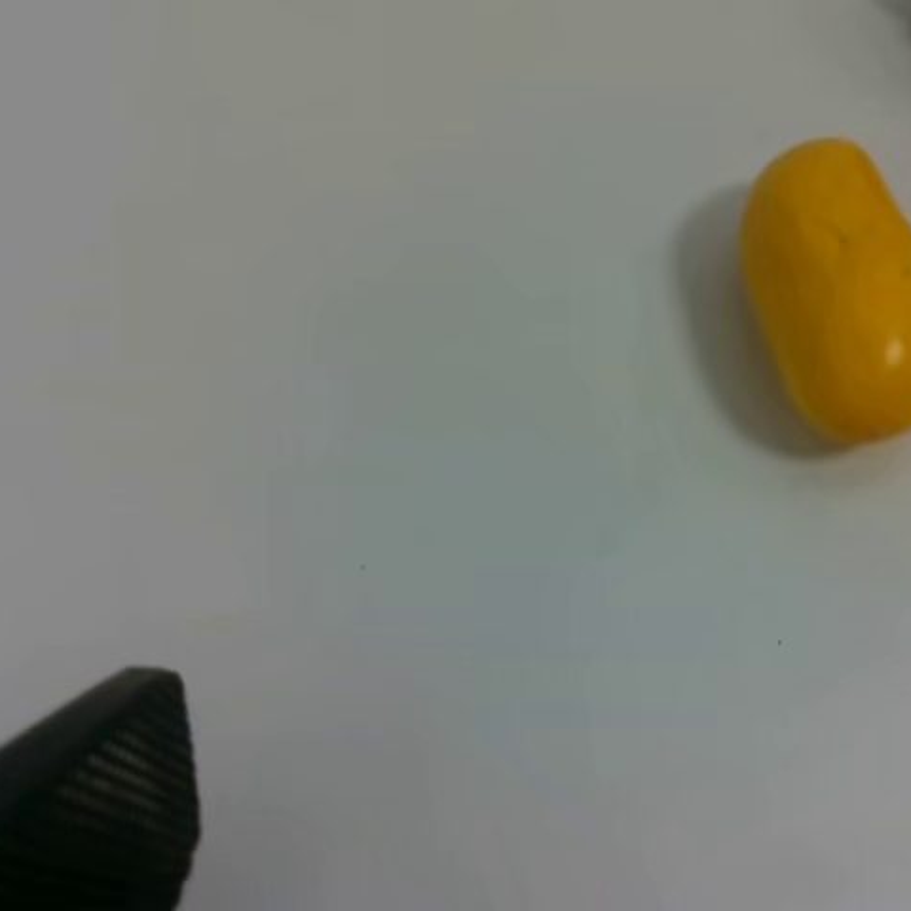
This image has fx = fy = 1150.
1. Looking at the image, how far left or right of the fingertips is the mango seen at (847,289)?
7.3 cm right
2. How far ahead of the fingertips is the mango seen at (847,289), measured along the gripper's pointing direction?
24.9 cm
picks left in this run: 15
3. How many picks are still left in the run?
There are 15 picks left.
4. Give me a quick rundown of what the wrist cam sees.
The view is mostly a plain, pale grey-white surface with a couple of tiny dark specks. A smooth, rounded yellow-orange object sits at the right, cut off slightly by the frame edge. A dark ribbed gripper finger pokes in at the lower left, and a bit of something dark shows at the top right corner.
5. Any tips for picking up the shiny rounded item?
Center it in view first, then close gently across its narrower side so the smooth surface doesn't slip.
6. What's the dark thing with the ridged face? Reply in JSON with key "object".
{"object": "gripper finger"}
